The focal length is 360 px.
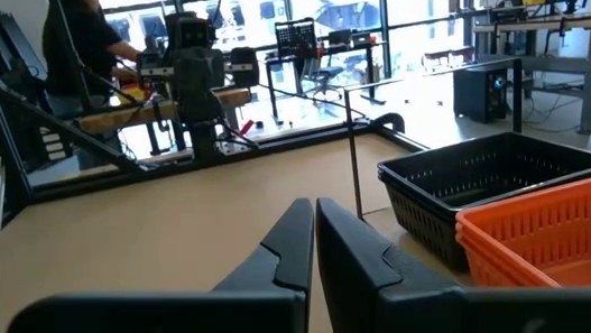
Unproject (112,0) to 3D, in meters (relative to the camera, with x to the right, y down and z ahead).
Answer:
(-1.809, -1.641, 3.555)

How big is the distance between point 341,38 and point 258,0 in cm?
100.0

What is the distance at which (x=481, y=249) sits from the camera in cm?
22.0

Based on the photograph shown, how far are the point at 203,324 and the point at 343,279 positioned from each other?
0.159 ft

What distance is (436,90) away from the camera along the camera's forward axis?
12.013ft

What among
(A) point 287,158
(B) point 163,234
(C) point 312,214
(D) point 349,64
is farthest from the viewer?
(D) point 349,64

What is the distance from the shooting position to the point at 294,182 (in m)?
0.604

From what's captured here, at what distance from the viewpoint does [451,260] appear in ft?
0.948

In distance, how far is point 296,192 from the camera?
570 mm

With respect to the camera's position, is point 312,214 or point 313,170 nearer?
point 312,214

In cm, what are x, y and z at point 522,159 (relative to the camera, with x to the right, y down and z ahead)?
(22.1, -0.7, 36.2)

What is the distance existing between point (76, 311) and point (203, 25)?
0.573m

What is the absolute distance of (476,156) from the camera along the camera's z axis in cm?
37.4

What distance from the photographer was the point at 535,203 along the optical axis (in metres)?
0.238

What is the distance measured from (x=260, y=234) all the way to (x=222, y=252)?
0.174 feet

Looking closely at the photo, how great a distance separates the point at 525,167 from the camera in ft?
1.177

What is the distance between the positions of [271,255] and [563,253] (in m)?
0.264

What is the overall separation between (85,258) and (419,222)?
41.3cm

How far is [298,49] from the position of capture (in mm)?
3533

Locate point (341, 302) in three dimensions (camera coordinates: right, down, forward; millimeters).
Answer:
(10, 30, 82)

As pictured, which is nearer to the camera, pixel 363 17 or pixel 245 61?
pixel 245 61

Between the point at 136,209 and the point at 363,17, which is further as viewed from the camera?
the point at 363,17

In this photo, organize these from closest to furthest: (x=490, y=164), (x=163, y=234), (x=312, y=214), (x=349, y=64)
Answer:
(x=312, y=214) < (x=490, y=164) < (x=163, y=234) < (x=349, y=64)
